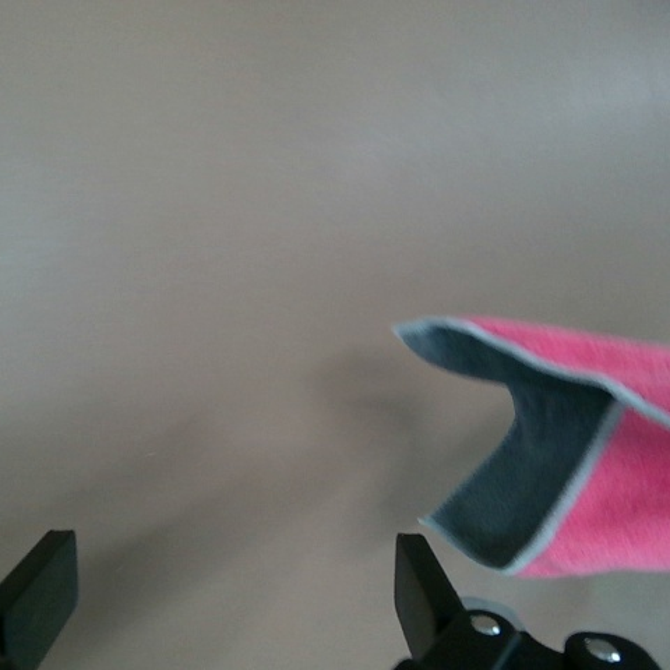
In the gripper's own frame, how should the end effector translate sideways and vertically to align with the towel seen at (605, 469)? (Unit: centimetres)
right 20.2, down 2.4
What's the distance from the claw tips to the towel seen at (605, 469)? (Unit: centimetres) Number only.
24.9
